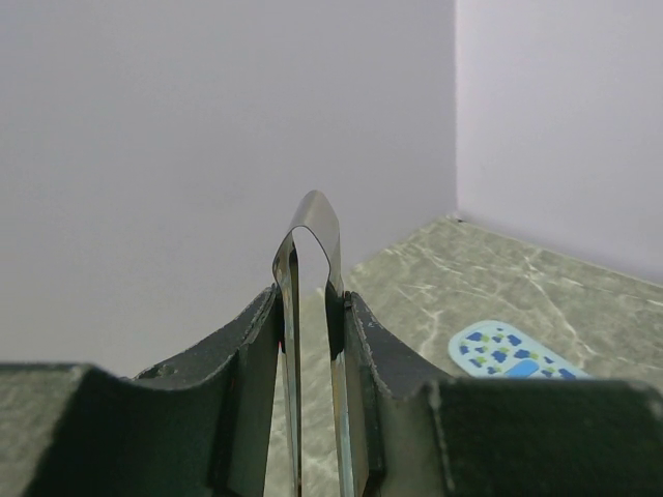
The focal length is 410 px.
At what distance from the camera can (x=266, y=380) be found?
0.110 m

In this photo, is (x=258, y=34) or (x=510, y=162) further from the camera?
(x=510, y=162)

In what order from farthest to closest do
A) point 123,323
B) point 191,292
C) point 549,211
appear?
point 549,211
point 191,292
point 123,323

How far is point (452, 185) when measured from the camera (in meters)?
0.842

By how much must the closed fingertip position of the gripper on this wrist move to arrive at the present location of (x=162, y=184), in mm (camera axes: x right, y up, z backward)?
(-201, 99, -348)

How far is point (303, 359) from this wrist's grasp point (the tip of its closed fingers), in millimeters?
435

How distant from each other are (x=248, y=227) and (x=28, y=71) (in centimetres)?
29.9

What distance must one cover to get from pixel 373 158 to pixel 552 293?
1.149 feet

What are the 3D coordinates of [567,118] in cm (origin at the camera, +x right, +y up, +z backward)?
(36.7, 20.5, -62.2)

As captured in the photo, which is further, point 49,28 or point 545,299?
point 545,299

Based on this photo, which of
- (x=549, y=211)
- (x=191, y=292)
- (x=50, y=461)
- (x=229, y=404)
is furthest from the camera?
(x=549, y=211)

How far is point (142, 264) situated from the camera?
514 mm

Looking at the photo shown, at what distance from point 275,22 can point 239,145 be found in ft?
0.529

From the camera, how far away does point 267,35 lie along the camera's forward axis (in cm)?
51.3

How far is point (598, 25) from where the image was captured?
21.30 inches

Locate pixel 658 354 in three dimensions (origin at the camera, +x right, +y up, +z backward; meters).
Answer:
(0.390, -0.123, -0.476)

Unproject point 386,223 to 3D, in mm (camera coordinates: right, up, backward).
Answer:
(106, 53, -762)

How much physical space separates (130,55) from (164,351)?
14.88 inches

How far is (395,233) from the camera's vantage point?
78.6 cm

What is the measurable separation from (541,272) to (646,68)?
0.306 meters

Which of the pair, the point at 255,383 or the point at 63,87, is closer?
the point at 255,383

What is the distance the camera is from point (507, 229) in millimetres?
799

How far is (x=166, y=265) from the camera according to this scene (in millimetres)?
533

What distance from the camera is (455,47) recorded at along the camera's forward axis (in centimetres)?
71.6

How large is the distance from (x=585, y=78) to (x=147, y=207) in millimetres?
630

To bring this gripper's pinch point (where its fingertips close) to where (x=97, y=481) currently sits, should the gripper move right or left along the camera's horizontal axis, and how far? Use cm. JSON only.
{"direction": "left", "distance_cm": 1.6}

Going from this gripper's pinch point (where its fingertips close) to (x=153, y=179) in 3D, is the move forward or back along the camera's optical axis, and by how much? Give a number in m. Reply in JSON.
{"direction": "forward", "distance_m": 0.340}
